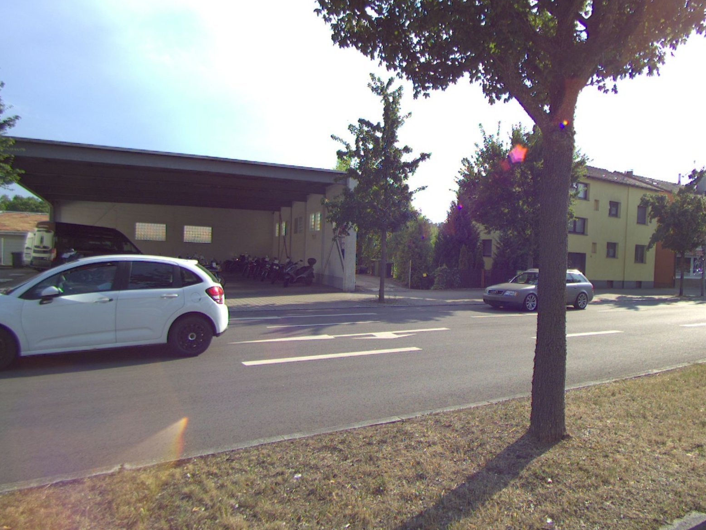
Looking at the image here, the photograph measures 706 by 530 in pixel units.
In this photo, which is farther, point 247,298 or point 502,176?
point 502,176

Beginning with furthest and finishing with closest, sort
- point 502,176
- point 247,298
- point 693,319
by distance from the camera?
point 502,176 → point 693,319 → point 247,298

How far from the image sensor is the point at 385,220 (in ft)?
54.6

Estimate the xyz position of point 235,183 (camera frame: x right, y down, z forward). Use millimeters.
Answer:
(-5614, -3753, 22011)

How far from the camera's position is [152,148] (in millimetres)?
16510

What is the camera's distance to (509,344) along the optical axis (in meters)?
8.02

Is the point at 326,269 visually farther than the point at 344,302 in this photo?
Yes

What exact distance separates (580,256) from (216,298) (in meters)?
27.6

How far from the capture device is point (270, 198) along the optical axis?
31067mm

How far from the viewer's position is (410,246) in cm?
2613

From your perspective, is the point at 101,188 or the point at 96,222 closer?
the point at 101,188

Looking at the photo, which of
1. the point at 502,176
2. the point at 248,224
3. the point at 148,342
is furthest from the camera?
the point at 248,224

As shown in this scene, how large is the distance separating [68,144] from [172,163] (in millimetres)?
3172

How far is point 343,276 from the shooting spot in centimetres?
2029

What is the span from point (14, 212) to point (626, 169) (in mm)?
52434

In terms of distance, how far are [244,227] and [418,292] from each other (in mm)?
21492

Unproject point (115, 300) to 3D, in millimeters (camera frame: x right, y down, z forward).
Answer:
(-3399, 487, 6694)

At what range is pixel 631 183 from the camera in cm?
3095

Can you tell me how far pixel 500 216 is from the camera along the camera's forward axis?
1966cm

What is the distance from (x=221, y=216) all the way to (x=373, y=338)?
30.5 meters

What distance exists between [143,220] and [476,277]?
24883mm

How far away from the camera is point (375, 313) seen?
12.6 metres

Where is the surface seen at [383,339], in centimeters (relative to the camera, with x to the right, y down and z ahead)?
(60, 136, 854)
